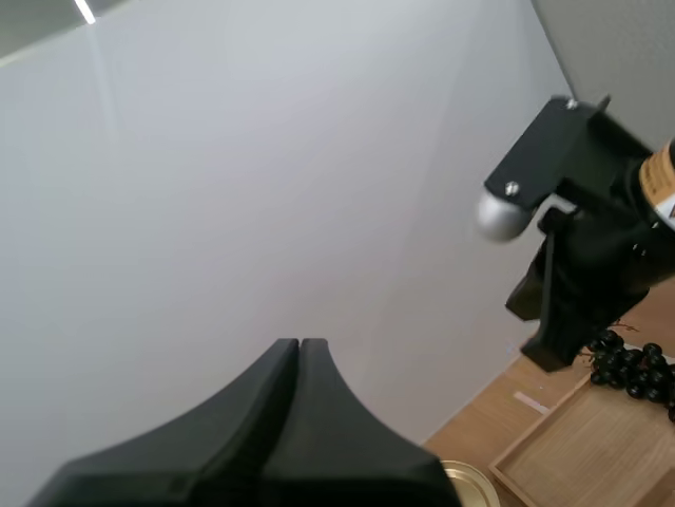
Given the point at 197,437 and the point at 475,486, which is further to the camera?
the point at 475,486

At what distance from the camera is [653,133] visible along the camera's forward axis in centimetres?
70.0

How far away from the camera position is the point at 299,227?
0.599 metres

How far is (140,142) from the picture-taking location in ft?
1.698

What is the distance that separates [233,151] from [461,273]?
0.416 meters

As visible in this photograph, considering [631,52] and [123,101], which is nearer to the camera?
[123,101]

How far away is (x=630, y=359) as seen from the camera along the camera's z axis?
53.5 cm

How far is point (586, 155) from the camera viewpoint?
0.218m

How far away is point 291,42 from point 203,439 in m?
0.608

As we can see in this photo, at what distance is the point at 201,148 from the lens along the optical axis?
1.784 ft

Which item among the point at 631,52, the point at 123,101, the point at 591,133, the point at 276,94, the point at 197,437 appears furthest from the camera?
the point at 631,52

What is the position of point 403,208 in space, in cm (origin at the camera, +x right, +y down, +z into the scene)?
(9.2, -6.9, 65.1)

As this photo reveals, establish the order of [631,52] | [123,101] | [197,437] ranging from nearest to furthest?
[197,437] → [123,101] → [631,52]

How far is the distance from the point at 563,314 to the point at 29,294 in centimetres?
57.2

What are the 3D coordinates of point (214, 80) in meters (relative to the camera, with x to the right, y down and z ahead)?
(-0.174, -0.229, 0.543)

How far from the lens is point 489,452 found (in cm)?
61.9

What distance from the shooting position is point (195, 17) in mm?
533

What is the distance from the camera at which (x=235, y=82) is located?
1.814 ft

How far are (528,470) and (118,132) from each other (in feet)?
2.278

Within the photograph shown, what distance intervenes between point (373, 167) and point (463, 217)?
7.13 inches

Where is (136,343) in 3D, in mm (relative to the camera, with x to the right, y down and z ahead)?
(-277, 121, 542)

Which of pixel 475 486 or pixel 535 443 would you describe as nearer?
pixel 475 486

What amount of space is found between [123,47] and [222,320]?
1.225 ft
